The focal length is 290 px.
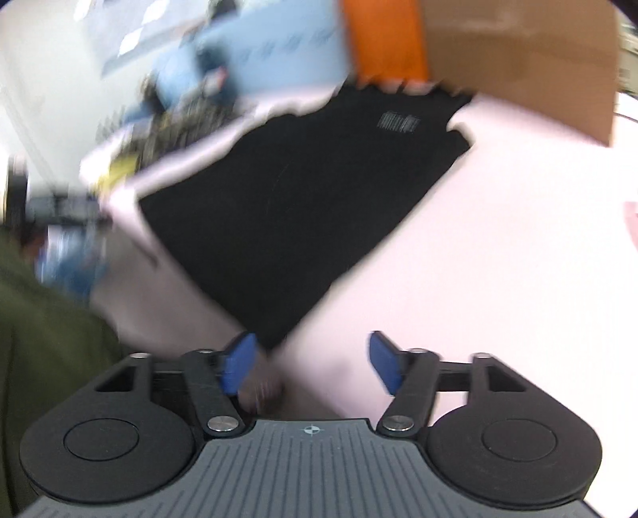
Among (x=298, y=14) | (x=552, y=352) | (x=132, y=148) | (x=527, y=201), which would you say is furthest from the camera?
(x=132, y=148)

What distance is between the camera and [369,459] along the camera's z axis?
47 mm

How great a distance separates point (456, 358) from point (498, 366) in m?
0.122

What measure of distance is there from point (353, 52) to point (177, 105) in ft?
1.916

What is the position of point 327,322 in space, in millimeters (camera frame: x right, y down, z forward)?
(14, 43, 235)

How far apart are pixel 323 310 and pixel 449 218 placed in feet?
0.509

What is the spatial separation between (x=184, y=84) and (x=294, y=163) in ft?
3.417

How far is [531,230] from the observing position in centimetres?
23.4

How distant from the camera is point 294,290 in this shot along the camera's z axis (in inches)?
10.05

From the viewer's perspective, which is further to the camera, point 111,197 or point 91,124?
point 91,124

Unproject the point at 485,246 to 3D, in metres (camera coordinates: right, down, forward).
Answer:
(0.160, -0.020, 0.238)

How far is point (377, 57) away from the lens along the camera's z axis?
60.3cm

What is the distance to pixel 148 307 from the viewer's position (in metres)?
1.392

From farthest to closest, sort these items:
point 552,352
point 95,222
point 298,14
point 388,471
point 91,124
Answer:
point 91,124
point 298,14
point 95,222
point 552,352
point 388,471

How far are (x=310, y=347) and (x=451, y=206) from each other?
0.657 feet

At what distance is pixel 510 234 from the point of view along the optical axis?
0.780ft

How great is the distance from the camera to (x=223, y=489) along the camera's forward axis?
38mm

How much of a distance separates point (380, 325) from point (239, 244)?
17.3 centimetres

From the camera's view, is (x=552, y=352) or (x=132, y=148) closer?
(x=552, y=352)

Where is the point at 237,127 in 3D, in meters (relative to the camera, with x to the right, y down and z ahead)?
(-0.168, -0.325, 0.618)

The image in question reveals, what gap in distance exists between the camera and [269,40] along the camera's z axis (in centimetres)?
64.3

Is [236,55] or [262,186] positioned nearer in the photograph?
[262,186]

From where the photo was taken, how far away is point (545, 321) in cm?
17.7
